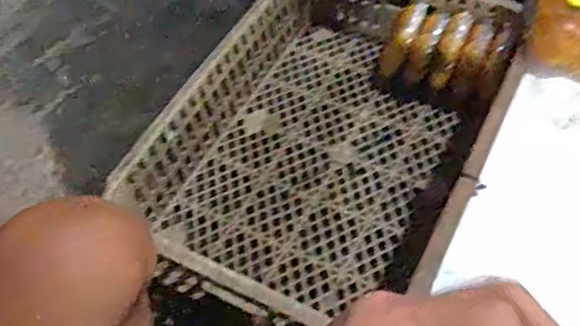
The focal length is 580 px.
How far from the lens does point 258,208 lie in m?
0.859

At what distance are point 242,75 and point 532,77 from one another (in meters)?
0.479

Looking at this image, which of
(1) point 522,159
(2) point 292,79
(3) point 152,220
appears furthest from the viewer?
(2) point 292,79

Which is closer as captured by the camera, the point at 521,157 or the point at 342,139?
the point at 521,157

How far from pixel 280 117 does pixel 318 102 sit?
2.71 inches

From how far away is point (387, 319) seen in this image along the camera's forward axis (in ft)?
0.644

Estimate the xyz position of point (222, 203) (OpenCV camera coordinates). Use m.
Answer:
(-0.099, 0.059, 0.865)

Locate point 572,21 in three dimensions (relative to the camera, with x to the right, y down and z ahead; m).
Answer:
(0.297, -0.149, 0.587)

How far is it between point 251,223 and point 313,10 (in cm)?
40.0

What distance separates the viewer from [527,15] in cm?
83.9

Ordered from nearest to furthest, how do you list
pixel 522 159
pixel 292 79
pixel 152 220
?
pixel 522 159 < pixel 152 220 < pixel 292 79

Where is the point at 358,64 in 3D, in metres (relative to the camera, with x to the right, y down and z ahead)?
(0.118, -0.171, 0.987)

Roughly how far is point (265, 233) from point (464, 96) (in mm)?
381

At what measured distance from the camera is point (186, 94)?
816 mm

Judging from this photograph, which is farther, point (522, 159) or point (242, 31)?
point (242, 31)

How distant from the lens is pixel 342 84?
96.7 centimetres

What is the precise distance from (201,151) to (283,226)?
0.182 meters

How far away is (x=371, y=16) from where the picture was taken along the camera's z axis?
1.015 m

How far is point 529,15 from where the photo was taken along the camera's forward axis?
84.1 cm

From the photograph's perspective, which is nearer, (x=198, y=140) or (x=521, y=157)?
(x=521, y=157)

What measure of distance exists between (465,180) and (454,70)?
0.404m

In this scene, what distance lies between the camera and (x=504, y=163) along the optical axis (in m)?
0.535

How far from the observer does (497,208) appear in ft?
1.692
